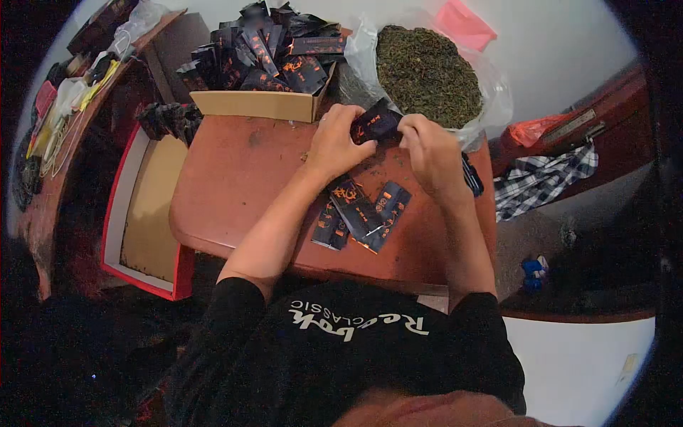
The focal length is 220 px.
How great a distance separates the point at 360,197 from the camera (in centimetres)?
39.3

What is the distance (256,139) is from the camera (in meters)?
0.40

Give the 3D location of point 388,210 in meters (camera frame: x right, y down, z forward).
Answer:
(0.086, -0.003, 0.403)

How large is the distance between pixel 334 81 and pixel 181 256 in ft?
1.73

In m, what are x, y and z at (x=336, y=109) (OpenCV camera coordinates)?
(-0.009, -0.168, 0.331)

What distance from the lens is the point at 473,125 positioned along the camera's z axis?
15.60 inches

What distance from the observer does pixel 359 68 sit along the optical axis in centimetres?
33.9

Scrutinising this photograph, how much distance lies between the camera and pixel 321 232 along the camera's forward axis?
36.8 cm

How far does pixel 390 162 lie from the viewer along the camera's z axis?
435mm

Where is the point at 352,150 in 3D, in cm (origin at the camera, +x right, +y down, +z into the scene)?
(1.5, -9.5, 32.8)

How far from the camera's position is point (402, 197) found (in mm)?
405

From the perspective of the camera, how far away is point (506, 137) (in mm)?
643

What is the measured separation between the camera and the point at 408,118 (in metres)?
0.25
